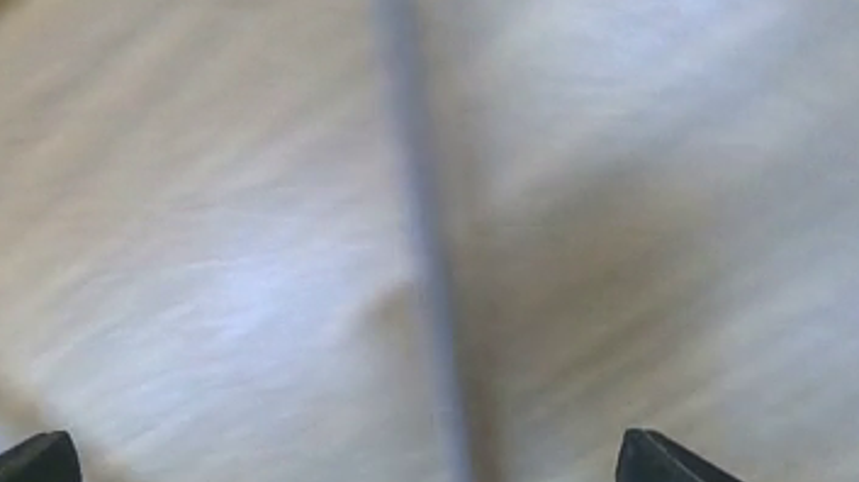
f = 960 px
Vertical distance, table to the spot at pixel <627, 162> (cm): 0.0
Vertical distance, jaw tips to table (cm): 7.6
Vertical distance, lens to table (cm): 21.4
